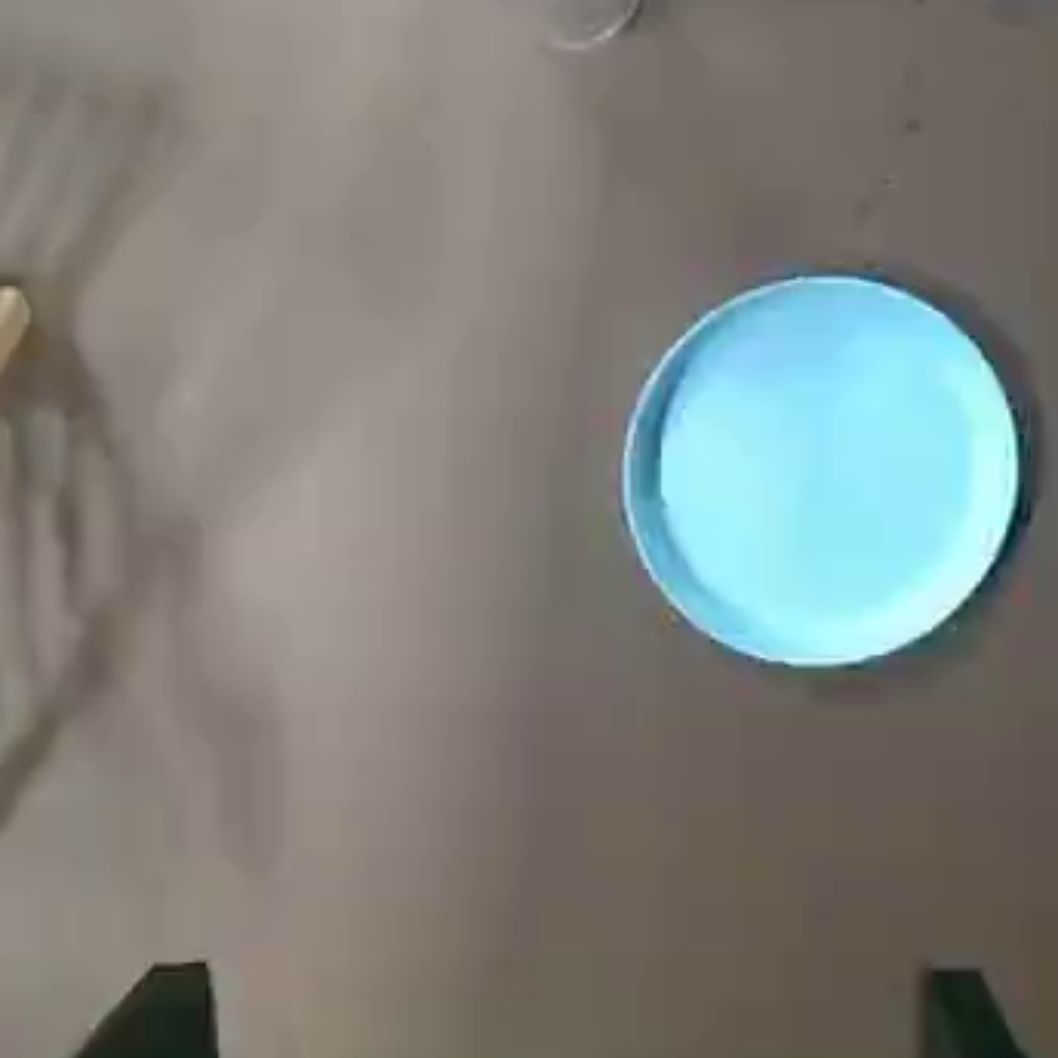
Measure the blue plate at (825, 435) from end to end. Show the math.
Physical size ≈ 18.4 cm
Opposite edges: (681, 610), (957, 334)
Size in pixels = √((957 − 681)² + (610 − 334)²) = 390 px
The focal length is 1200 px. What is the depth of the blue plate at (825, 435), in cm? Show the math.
Depth = focal length × physical size ÷ size in pixels = 1200 × 18.4 ÷ 390 = 56.6 cm
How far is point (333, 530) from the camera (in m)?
0.588
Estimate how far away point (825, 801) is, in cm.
61.6
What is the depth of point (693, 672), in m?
0.601
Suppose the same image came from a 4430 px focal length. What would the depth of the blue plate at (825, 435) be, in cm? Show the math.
Depth = focal length × physical size ÷ size in pixels = 4430 × 18.4 ÷ 390 = 209.0 cm
